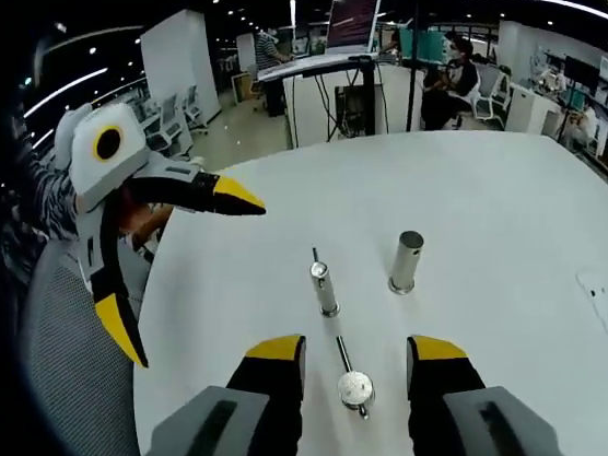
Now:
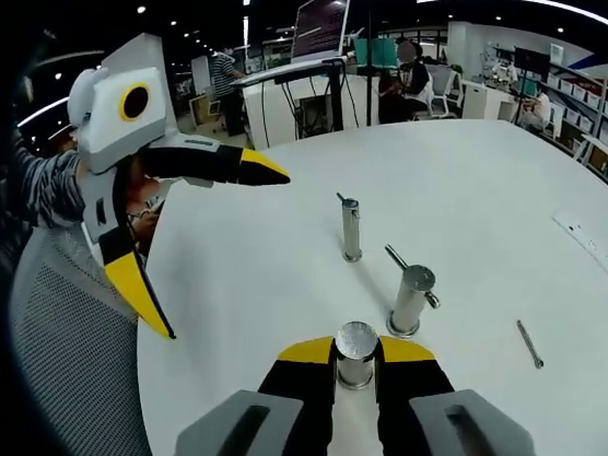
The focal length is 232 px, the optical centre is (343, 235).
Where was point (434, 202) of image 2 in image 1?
[443, 249]
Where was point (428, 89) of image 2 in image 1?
[474, 89]
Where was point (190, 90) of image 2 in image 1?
[234, 66]
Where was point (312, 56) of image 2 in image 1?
[343, 48]
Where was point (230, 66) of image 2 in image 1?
[271, 46]
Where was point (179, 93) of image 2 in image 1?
[222, 69]
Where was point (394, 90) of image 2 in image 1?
[440, 85]
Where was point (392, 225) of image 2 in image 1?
[384, 276]
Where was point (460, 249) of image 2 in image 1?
[453, 319]
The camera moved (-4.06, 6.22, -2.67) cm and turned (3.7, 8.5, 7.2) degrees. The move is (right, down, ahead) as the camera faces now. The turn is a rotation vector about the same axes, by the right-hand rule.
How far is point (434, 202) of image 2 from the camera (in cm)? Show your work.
In image 1: (443, 249)
Lens distortion: too large to triangulate
Depth ~ 28.2 cm
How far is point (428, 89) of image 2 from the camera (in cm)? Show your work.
In image 1: (474, 89)
Lens distortion: too large to triangulate
Depth ~ 182.8 cm
